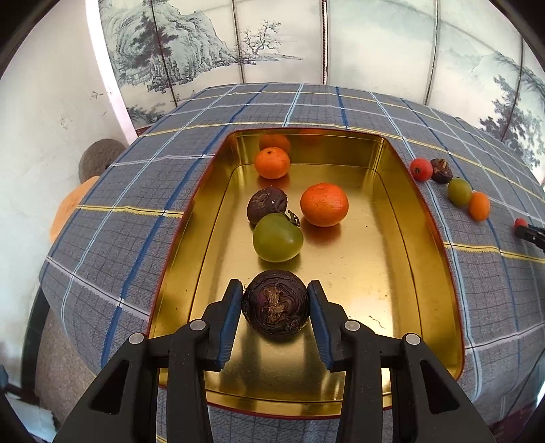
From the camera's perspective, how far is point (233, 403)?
99mm

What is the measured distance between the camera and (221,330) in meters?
0.07

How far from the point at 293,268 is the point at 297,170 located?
0.399 feet

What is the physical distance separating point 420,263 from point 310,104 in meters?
0.38

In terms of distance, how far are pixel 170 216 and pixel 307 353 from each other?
18.6 cm

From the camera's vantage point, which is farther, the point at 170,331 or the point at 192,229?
the point at 192,229

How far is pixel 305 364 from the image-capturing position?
11.7 cm

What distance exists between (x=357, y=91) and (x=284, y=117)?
1.057 ft

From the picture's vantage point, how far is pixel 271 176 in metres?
0.21

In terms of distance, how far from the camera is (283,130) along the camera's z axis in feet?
0.67

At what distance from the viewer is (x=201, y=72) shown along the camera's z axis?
921 mm

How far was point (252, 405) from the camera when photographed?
9.9 cm

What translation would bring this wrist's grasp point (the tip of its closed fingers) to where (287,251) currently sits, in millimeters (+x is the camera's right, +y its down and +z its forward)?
(10, -20, 16)

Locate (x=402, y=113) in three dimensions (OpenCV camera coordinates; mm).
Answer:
(309, -279, 372)

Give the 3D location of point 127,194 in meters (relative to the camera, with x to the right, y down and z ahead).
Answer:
(-0.209, -0.052, 0.243)

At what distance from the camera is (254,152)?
8.94 inches

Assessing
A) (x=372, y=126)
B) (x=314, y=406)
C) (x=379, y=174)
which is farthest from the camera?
(x=372, y=126)

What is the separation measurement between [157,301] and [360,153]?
0.778 feet

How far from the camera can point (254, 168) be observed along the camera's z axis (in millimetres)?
237

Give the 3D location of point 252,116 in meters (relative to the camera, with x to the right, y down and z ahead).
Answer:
(-0.039, -0.215, 0.352)

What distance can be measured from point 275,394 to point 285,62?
43.76 inches

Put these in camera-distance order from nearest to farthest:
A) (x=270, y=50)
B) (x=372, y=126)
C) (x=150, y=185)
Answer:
(x=150, y=185), (x=372, y=126), (x=270, y=50)

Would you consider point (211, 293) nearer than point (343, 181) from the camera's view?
Yes

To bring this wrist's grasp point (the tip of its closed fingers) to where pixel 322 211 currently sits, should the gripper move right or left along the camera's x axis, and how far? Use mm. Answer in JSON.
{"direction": "right", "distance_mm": 39}

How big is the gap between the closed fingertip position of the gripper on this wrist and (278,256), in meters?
0.02

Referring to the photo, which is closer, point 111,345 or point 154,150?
point 111,345

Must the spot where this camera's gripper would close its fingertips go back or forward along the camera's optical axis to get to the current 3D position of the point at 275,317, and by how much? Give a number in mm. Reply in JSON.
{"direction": "back", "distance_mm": 19}
